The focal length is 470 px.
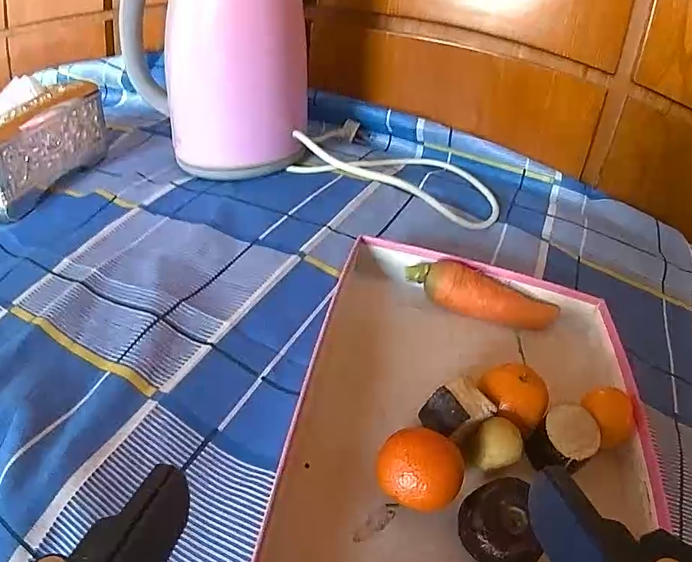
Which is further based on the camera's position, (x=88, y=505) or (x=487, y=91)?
(x=487, y=91)

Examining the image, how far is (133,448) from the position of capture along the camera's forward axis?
20.8 cm

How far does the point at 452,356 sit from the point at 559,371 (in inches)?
2.99

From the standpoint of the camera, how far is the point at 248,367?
0.264 m

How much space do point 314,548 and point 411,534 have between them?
0.146 ft

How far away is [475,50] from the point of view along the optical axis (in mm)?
488

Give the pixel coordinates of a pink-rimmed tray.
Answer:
(286,494)

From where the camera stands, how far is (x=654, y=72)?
0.406m

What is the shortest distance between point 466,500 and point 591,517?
0.120m

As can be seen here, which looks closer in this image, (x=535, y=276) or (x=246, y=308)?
(x=246, y=308)

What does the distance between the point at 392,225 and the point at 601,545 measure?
0.353 metres

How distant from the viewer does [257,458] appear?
22.0cm

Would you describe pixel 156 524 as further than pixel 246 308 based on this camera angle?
No

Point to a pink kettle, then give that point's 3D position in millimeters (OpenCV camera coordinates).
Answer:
(236, 57), at (-100, -208, 391)

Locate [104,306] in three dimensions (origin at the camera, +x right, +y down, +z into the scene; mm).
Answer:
(-166, 14, 294)

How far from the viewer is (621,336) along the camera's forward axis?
329 mm

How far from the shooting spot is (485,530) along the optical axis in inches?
6.72

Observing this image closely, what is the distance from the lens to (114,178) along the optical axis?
0.453 metres

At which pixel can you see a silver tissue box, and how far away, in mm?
(25, 160), 385 mm

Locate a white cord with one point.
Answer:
(478, 225)

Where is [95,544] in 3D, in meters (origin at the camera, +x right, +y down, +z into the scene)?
(-0.047, 0.047, 0.068)

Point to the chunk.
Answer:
(565, 436)
